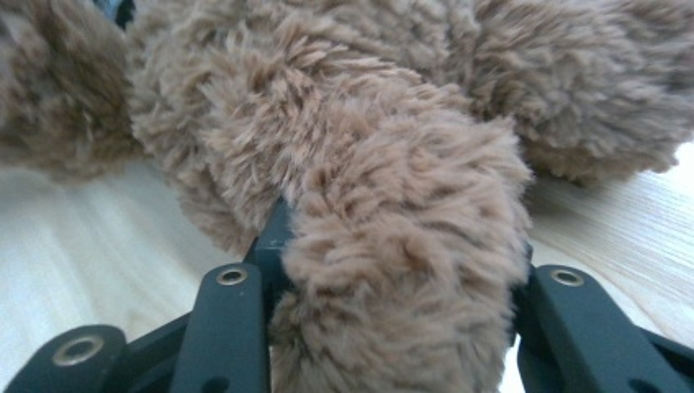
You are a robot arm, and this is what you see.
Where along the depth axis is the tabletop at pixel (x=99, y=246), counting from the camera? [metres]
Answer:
About 0.20 m
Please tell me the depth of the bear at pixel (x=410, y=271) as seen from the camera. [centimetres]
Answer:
About 7 cm
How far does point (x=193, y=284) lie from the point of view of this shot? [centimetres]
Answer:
About 17 cm
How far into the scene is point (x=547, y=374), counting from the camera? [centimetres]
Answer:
About 6 cm
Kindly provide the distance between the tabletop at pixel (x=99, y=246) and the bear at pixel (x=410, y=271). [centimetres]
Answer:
About 20 cm
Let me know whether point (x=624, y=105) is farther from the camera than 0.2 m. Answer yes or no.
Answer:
No
